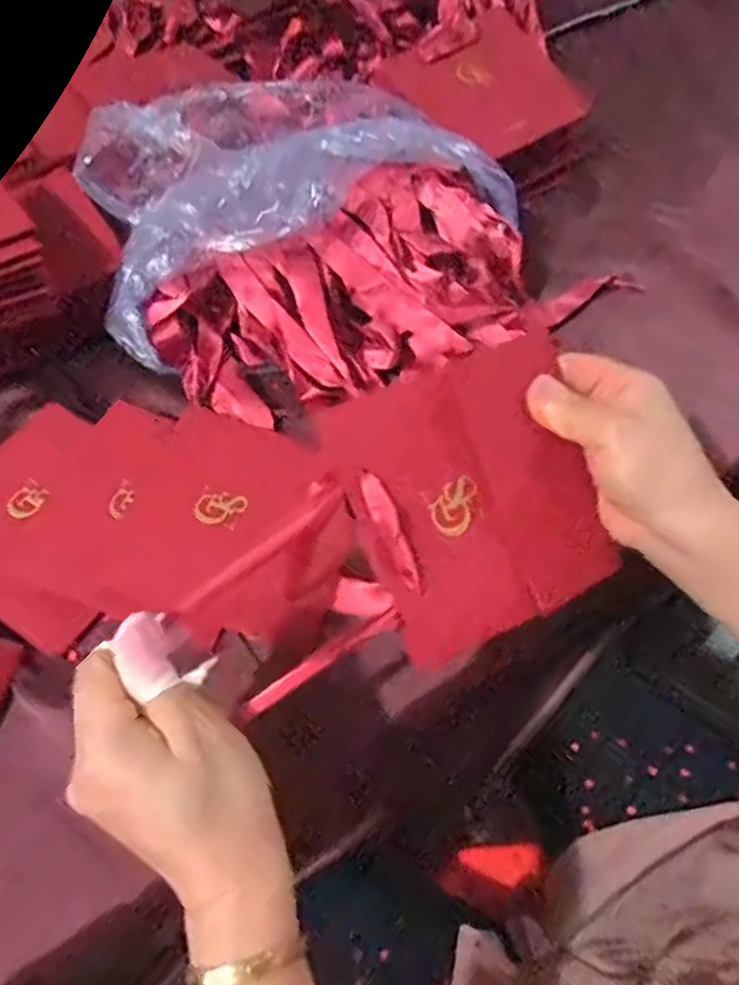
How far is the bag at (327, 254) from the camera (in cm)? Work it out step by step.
Edge pixels: (81, 189), (516, 189)
Physical size ≈ 34.0 cm
Size in the image = 516 - 81 = 435 px
Focal length ≈ 670 px
Distance from the camera = focal length · physical size / size in the image = 670 · 34.0 / 435 = 52.4 cm
